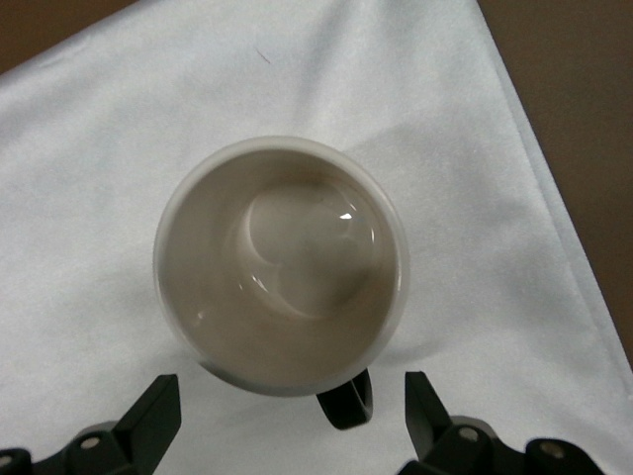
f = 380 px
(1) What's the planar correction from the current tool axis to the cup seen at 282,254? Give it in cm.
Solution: Left by 1 centimetre, up by 4 centimetres.
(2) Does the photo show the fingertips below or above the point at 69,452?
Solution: The fingertips appear above the point at 69,452 in the photo.
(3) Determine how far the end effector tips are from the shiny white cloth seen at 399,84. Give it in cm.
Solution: 16 centimetres.
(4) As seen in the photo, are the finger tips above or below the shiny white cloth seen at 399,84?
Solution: In the photo, the finger tips are below the shiny white cloth seen at 399,84.
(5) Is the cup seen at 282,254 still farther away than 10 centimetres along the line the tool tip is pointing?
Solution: No.
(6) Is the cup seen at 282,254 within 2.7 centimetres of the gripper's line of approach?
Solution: No.
